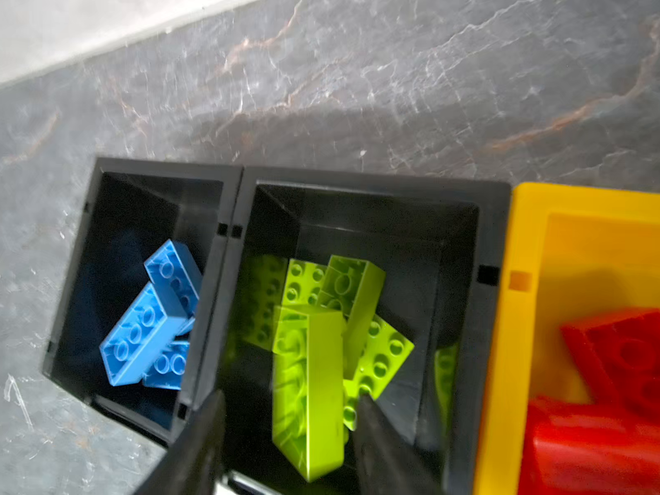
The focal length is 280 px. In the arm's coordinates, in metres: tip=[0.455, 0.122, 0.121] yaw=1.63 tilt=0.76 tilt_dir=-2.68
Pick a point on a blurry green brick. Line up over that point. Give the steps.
Blurry green brick: pixel (307, 363)
Where the gripper would land: (322, 373)
Offset right in the picture ≈ -0.007 m
Offset up in the picture ≈ 0.004 m
Picture right, in the arm's axes = (cos(yaw), sin(yaw)) = (cos(1.63), sin(1.63)) = (-0.059, 0.998)
Picture up, in the arm's axes = (-sin(yaw), cos(yaw)) = (-0.998, -0.059)
Move = offset right × picture right + offset up × picture up = -0.007 × (-0.059, 0.998) + 0.004 × (-0.998, -0.059) = (-0.004, -0.007) m
Target = tip + move = (0.455, 0.122) + (-0.004, -0.007) = (0.451, 0.115) m
Length of the move = √((-0.004)² + (-0.007)²) = 0.008 m
Already lined up (within 0.02 m)? 0.008 < 0.02, so yes
